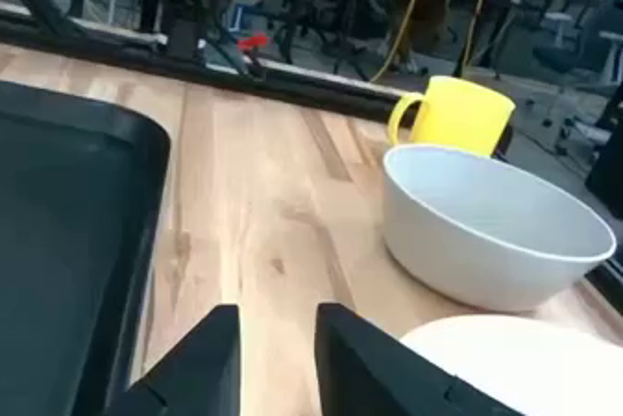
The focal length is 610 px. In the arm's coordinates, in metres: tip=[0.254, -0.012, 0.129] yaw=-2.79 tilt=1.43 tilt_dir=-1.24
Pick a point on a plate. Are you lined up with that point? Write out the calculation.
Plate: pixel (588, 394)
Where the gripper would land, going straight down: below the image
Offset right in the image ≈ 0.226 m
Offset up in the image ≈ 0.178 m
Image right, in the arm's axes = (cos(yaw), sin(yaw)) = (cos(-2.79), sin(-2.79)) = (-0.939, -0.344)
Image up, in the arm's axes = (-sin(yaw), cos(yaw)) = (0.344, -0.939)
Move = offset right × image right + offset up × image up = 0.226 × (-0.939, -0.344) + 0.178 × (0.344, -0.939) = (-0.151, -0.245) m
Goal = tip + move = (0.254, -0.012) + (-0.151, -0.245) = (0.103, -0.257) m
Distance to move = √((-0.151)² + (-0.245)²) = 0.288 m
Lined up (within 0.02 m)? 0.288 ≥ 0.02, so no
